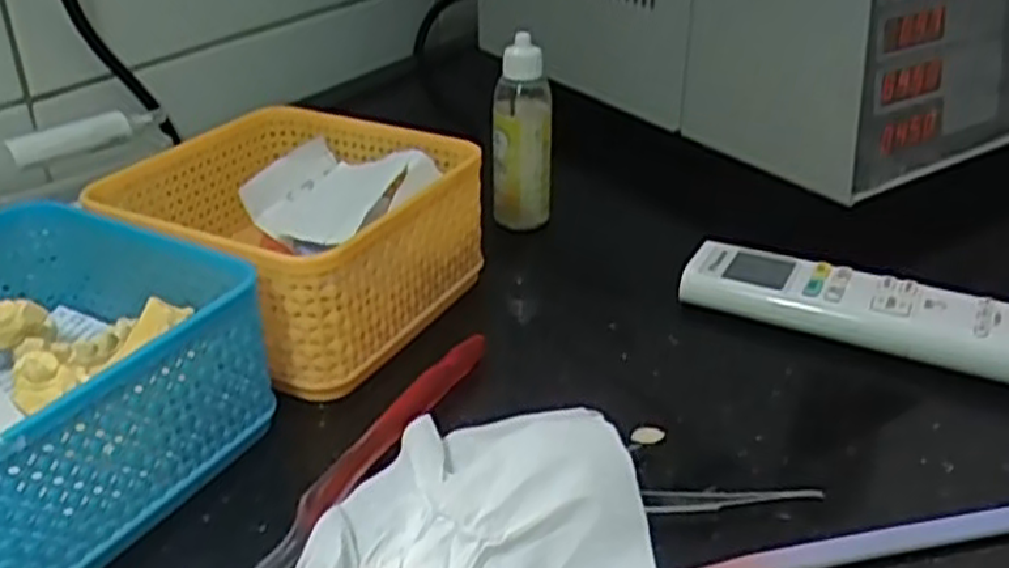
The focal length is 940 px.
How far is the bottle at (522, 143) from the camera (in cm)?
52.4
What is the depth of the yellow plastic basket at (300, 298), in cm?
41.6
